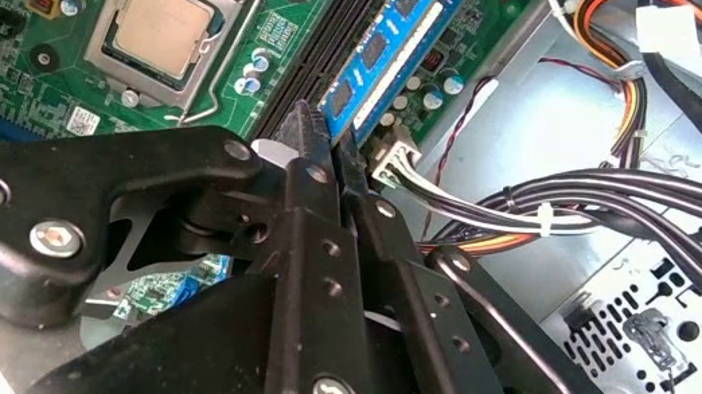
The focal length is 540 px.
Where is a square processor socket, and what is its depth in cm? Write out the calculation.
Position in the image: (162, 22)
Edge pixels: (123, 7), (200, 46)
Size in pixels = √((200 − 123)² + (46 − 7)²) = 86 px
Real size ≈ 3.2 cm
Distance from the camera = focal length × real size / size in pixels = 540 × 3.2 / 86 = 20.1 cm
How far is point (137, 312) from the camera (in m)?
0.284
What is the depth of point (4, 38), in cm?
20.4
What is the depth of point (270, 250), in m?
0.100
